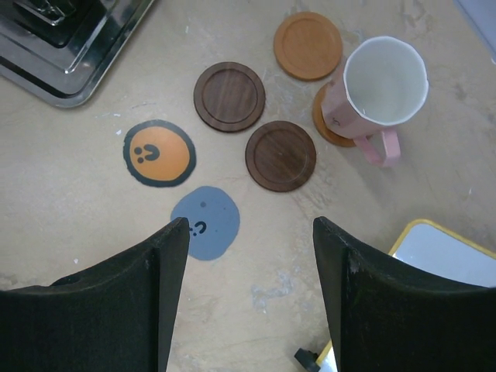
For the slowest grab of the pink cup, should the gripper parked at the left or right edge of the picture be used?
left

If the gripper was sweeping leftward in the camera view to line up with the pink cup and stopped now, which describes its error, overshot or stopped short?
overshot

